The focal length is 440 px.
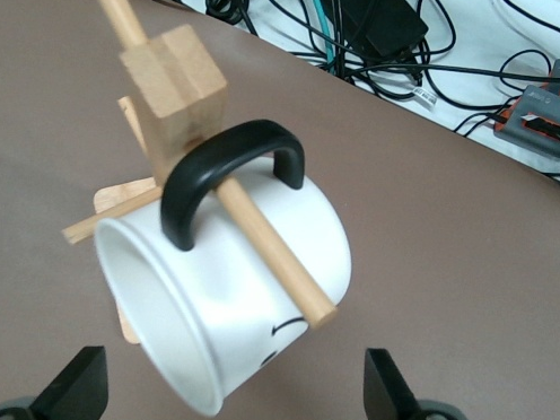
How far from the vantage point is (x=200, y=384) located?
176 millimetres

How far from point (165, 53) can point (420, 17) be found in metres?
0.521

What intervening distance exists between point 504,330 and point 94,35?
57.6 centimetres

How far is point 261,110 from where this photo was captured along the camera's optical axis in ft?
1.675

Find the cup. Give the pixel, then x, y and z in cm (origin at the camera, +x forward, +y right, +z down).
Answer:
(237, 298), at (16.1, -1.6, 3.2)

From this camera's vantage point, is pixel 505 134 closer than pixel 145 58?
No

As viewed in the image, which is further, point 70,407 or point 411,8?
point 411,8

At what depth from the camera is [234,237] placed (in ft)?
0.543

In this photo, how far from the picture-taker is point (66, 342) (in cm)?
41.1

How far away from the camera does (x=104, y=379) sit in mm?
149

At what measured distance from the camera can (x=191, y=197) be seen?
0.143m

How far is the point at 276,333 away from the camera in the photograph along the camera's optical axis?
17.4 centimetres

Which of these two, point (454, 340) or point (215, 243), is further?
point (454, 340)

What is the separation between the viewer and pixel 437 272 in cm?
50.2

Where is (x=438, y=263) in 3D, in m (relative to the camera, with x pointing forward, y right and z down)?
(0.505, 0.180, 0.061)

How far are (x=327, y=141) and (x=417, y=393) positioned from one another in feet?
0.956

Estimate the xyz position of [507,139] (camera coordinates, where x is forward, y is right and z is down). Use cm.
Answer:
(57.2, 29.3, -9.1)

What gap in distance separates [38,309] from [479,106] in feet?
1.859
